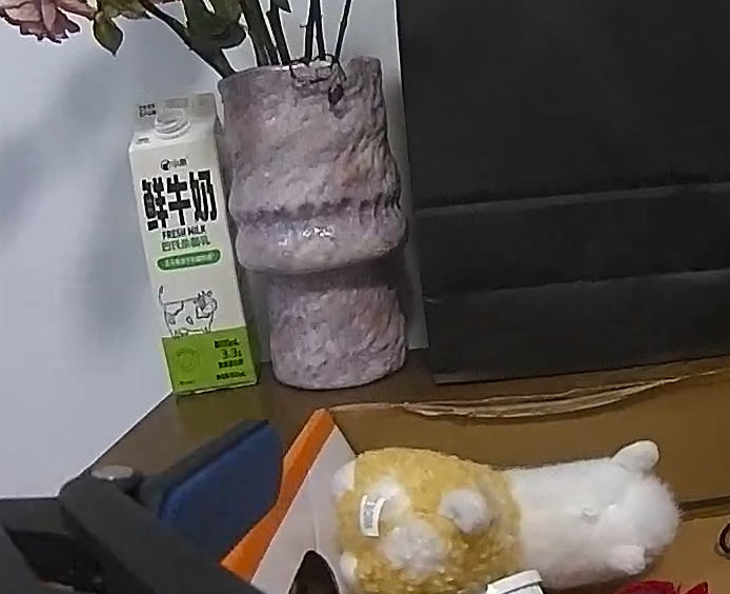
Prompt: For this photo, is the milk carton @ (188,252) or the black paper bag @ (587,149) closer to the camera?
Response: the black paper bag

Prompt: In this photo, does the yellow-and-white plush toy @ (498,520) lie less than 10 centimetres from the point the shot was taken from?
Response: no

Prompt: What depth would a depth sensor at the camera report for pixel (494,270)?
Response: about 55.3 centimetres

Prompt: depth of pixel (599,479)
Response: about 28.2 centimetres

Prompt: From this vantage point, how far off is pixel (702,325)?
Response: about 52.5 centimetres

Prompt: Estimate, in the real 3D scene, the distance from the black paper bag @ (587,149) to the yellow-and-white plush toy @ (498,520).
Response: about 34.7 centimetres

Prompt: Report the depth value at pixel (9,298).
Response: about 79.0 centimetres

